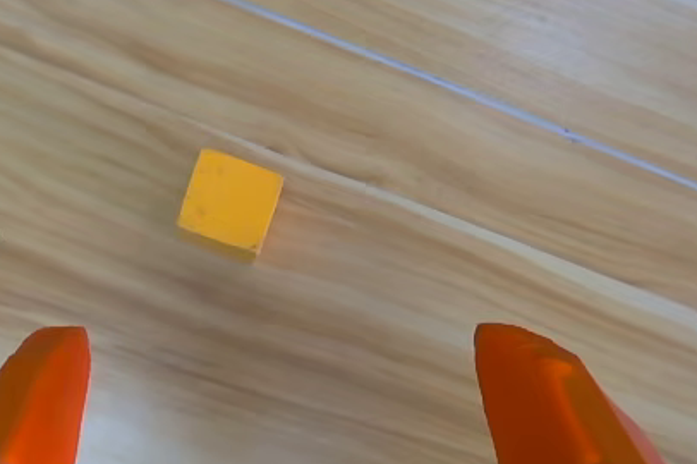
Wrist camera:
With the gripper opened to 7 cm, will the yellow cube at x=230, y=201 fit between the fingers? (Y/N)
Y
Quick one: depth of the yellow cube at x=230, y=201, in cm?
30.6
